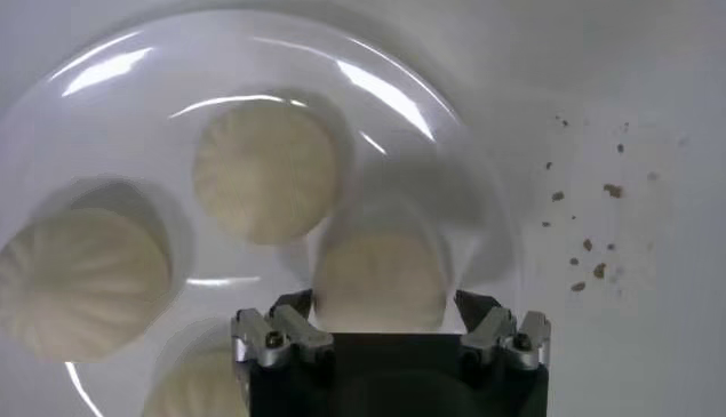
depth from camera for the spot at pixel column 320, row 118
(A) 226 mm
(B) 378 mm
(A)
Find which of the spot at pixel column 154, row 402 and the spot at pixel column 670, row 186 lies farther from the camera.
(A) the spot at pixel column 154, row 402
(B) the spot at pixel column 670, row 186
(B)
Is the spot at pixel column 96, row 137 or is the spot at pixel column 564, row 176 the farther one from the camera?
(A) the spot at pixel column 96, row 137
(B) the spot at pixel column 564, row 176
(B)
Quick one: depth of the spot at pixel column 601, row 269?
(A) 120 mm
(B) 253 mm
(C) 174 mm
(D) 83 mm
(B)
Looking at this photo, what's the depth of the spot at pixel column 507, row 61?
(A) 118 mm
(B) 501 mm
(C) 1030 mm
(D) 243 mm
(D)
